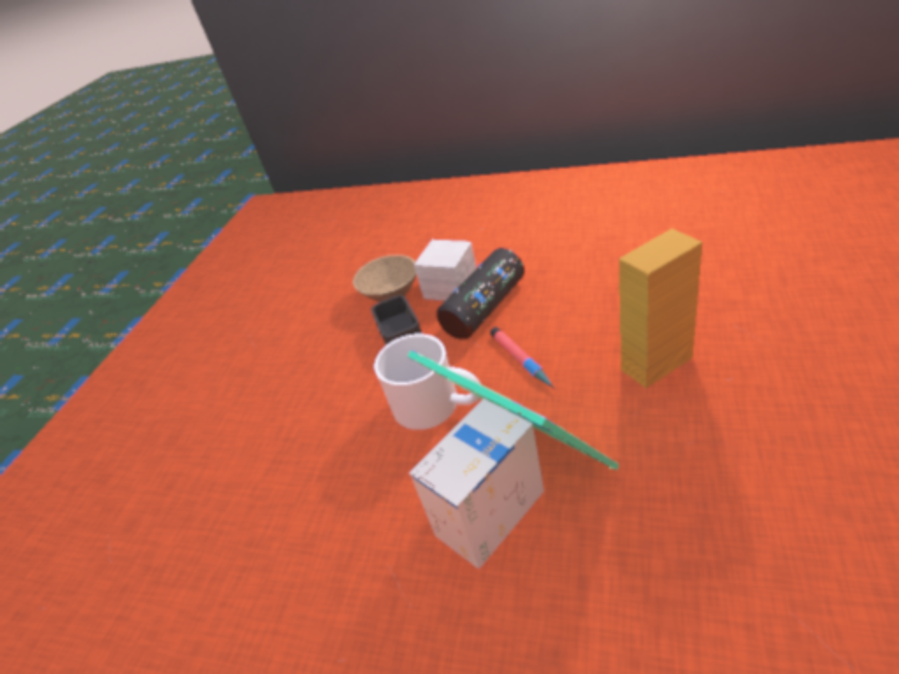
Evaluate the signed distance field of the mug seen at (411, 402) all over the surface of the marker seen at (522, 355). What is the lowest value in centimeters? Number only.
7.0
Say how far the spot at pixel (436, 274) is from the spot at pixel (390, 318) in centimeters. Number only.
8.5
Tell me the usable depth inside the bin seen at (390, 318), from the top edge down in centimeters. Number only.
2.7
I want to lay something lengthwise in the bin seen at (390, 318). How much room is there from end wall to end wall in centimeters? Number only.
6.9
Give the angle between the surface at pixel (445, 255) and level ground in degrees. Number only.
0
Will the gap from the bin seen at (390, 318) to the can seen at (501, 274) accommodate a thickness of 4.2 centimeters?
No.
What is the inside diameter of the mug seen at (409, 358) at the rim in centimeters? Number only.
7.0
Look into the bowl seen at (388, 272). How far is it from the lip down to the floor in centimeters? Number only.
3.1
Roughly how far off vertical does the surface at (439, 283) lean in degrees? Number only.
0
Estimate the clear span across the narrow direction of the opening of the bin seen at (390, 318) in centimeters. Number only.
4.1
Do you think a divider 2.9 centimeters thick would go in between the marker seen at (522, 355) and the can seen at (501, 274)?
No.
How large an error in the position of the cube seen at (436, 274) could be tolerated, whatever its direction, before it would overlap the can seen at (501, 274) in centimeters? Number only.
0.9
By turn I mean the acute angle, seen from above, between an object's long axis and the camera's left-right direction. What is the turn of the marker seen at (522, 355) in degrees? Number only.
62
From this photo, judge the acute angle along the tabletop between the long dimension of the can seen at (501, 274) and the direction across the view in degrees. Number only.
55
